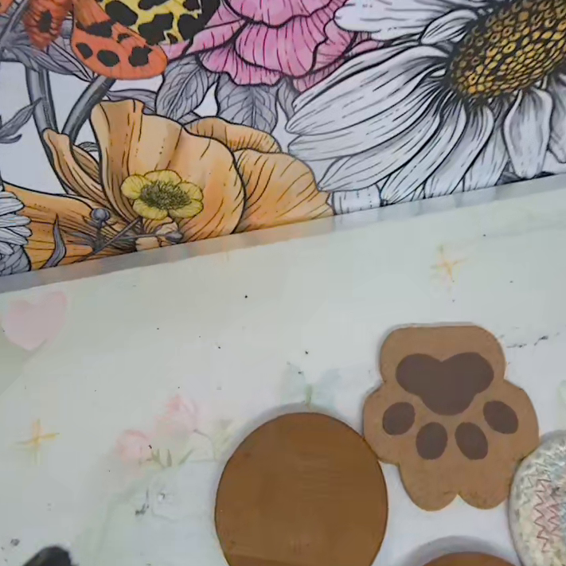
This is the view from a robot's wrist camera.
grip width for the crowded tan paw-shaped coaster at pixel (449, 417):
12 centimetres.
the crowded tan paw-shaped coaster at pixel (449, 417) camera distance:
37 centimetres.
